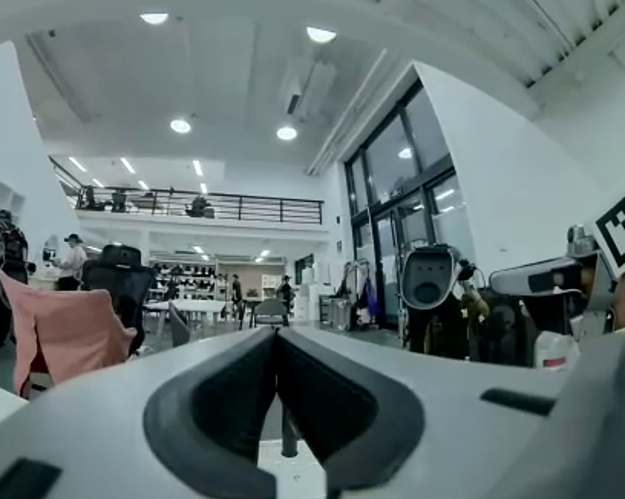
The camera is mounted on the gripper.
What is the range offset of the spot at pixel <193, 268> behind the spot at pixel <216, 35>?
(1) 1.62 m
(2) 1.05 m
(3) 2.51 m
(4) 0.68 m
(3) 2.51 m
From the camera's viewpoint, is the spot at pixel <258, 9> closer in than the spot at pixel <477, 170>?
(1) No
(2) Yes
(2) Yes
Find the distance between the spot at pixel <336, 179> and the camera.
(1) 3.54 m
(2) 2.00 m
(3) 1.13 m
(4) 6.28 m
(4) 6.28 m
Work out how far the spot at pixel <225, 265> is from the camera's viewpoint.
(1) 53.63 m
(2) 6.66 m
(3) 26.76 m
(4) 13.35 m
(2) 6.66 m
What's the camera's distance to the spot at pixel <258, 189>?
(1) 1.91 m
(2) 3.56 m
(3) 6.64 m
(4) 1.03 m
(3) 6.64 m
